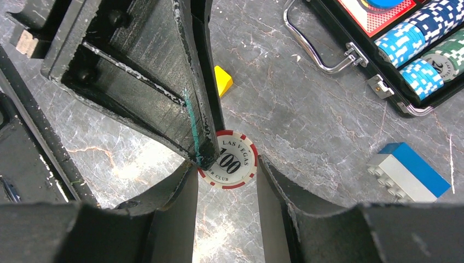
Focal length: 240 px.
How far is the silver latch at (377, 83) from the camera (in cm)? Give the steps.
True size ≈ 2.8 cm
Opposite edges: (372, 77), (388, 96)
Apparent size = √((388 - 372)² + (96 - 77)²) = 25 px
Distance from the camera = focal length × true size / apparent size = 240 × 2.8 / 25 = 26.9 cm
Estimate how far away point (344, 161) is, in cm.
29.0
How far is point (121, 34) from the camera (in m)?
0.106
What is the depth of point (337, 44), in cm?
30.3
